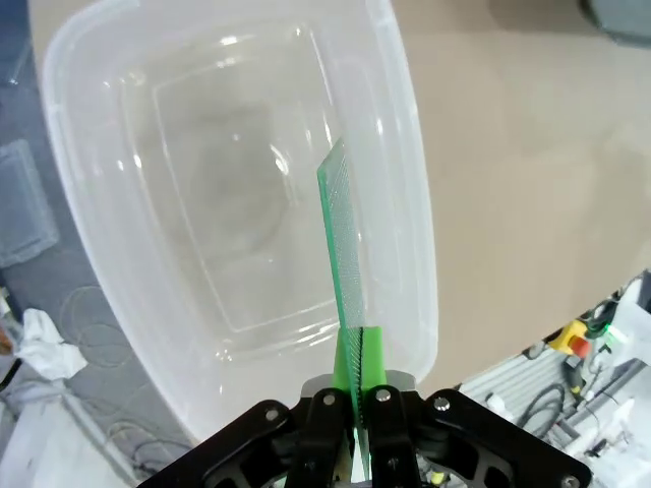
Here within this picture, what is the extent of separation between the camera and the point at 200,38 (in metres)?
0.250

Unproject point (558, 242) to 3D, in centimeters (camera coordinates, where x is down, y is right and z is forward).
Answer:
(-0.9, 31.6, 43.3)

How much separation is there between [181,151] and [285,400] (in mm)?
283

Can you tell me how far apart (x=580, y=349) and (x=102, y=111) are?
0.876m

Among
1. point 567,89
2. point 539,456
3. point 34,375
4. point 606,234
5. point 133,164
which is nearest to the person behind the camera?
point 539,456

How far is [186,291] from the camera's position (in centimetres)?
31.8

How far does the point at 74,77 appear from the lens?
17.1 cm

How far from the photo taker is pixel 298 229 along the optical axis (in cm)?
32.8

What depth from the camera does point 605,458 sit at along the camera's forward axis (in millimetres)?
874

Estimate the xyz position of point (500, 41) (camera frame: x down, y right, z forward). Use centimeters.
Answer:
(-22.2, 18.6, 31.8)

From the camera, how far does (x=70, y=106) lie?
170 millimetres

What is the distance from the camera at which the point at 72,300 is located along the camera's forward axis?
114.2 centimetres

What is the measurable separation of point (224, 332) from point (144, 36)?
27.7cm

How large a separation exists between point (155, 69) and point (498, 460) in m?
0.318

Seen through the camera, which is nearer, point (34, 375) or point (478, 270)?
point (478, 270)

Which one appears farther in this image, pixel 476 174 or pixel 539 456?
pixel 476 174

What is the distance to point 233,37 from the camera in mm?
257

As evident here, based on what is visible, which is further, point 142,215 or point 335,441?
point 142,215

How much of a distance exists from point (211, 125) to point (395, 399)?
0.255 metres

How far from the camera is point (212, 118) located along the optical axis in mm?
275

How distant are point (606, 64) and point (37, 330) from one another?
182.6 cm

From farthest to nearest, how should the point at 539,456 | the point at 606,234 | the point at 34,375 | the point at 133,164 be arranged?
the point at 34,375
the point at 606,234
the point at 133,164
the point at 539,456

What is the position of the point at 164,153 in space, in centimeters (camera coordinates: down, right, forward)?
(-7.8, -13.2, 27.3)
